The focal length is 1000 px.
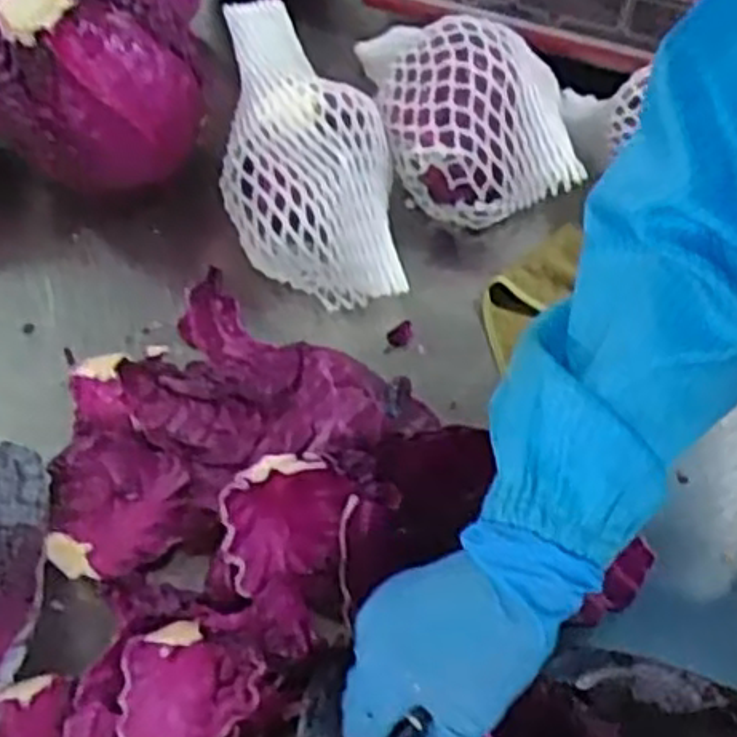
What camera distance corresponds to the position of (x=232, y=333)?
0.588 m

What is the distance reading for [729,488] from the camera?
513mm

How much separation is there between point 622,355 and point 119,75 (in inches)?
13.08

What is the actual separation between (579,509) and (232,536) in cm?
16.8

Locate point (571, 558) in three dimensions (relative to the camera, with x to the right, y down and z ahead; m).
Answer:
(0.081, 0.076, 0.387)

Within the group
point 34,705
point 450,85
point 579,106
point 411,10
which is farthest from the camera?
point 411,10

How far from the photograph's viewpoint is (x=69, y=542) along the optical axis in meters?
0.505

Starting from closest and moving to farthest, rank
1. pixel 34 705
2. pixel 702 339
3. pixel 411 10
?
pixel 702 339 < pixel 34 705 < pixel 411 10

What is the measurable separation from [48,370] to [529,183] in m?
0.290

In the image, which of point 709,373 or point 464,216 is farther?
point 464,216

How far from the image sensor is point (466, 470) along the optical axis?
491mm

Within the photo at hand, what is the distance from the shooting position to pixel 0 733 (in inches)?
18.20

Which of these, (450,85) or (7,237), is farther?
(7,237)

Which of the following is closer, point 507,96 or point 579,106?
point 507,96

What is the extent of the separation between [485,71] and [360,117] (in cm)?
7.4

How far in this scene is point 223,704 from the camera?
447mm

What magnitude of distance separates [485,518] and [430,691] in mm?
75

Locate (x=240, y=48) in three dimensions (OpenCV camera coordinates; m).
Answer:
(-0.071, -0.184, 0.614)

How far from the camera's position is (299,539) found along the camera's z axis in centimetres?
48.3

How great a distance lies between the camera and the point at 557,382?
0.400 meters

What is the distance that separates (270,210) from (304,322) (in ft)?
0.233

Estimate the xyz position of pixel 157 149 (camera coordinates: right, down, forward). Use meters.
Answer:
(-0.117, -0.123, 0.605)

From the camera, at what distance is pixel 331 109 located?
22.02 inches
